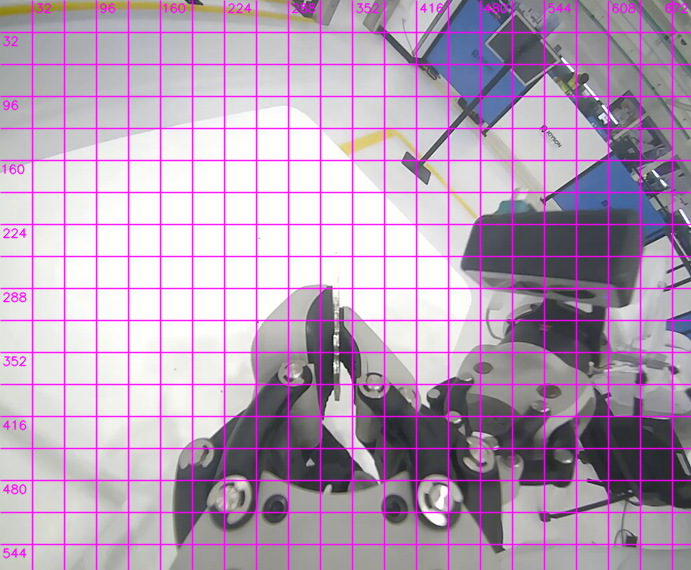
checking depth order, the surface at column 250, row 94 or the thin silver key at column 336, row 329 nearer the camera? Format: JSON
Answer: {"answer": "thin silver key at column 336, row 329"}
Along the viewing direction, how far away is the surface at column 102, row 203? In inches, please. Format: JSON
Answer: {"answer_in": 13}
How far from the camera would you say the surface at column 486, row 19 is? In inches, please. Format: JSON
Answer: {"answer_in": 132}
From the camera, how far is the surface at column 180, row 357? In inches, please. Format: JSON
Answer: {"answer_in": 11}
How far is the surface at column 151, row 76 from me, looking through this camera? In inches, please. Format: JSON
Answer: {"answer_in": 61}
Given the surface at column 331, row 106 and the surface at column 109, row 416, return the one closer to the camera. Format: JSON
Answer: {"answer": "surface at column 109, row 416"}
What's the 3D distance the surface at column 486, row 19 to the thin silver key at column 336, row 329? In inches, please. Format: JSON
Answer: {"answer_in": 188}
